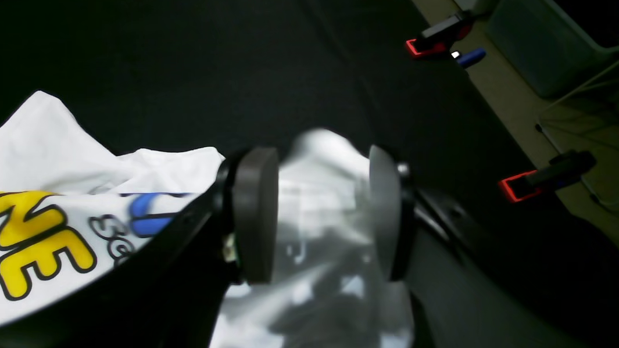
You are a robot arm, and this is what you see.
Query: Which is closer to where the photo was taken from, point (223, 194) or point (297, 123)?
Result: point (223, 194)
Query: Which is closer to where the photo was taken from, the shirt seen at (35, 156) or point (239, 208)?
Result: point (239, 208)
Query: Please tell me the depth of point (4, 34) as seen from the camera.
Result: 37.1cm
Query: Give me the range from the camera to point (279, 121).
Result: 36.7cm
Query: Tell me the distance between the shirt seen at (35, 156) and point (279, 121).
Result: 23.5cm
